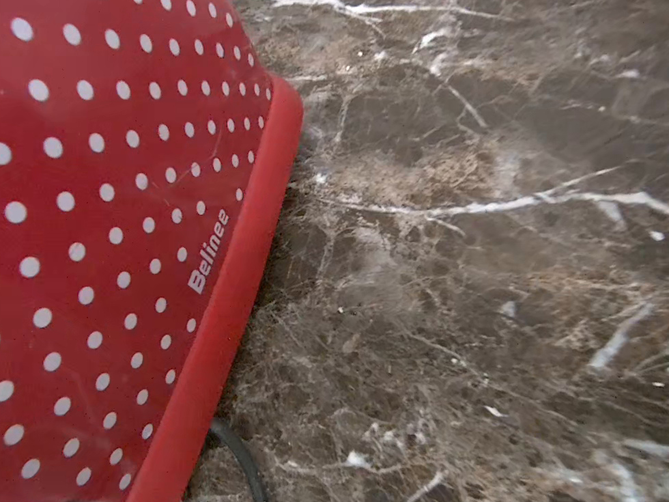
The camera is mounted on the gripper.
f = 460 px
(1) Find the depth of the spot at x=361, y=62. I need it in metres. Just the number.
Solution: 0.342
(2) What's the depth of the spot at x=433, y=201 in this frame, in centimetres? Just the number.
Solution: 27.7
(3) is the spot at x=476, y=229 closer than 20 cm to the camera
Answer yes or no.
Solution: no
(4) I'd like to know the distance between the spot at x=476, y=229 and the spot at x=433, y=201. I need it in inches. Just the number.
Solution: 1.2
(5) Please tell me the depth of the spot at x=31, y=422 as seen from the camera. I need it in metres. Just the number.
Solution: 0.151
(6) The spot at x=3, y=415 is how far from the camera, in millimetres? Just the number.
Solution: 143
